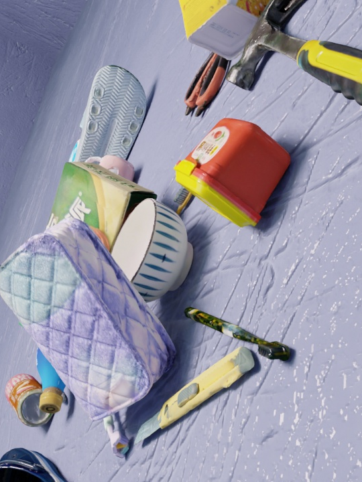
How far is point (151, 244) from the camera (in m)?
0.647
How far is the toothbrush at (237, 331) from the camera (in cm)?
52.5
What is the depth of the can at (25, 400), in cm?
98.0
